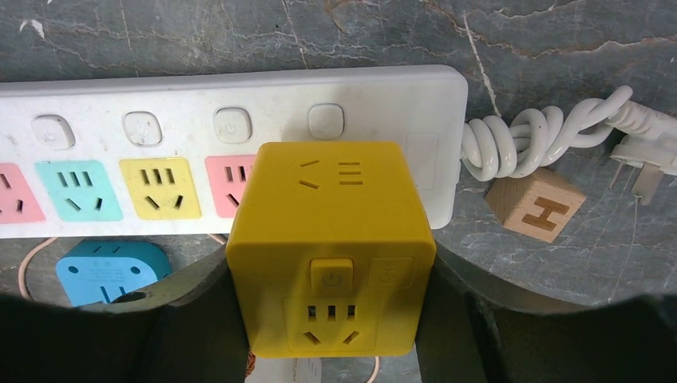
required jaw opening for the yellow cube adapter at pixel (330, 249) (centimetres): 5.7
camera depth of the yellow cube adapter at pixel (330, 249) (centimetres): 9.5
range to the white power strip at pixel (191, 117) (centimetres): 15.2
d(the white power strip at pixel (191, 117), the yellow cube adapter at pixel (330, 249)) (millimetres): 98
